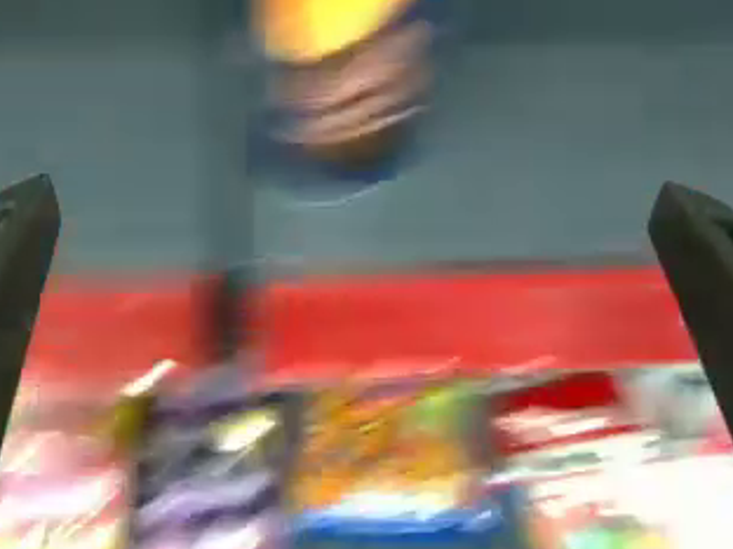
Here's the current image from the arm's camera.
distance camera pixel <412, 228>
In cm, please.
about 29.5 centimeters
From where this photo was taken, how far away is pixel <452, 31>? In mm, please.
about 387 millimeters
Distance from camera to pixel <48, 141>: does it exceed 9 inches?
yes
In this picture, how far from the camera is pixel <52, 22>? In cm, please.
about 36.3 centimeters
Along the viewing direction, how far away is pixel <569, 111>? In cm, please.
about 35.4 centimeters
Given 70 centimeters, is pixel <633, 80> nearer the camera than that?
yes
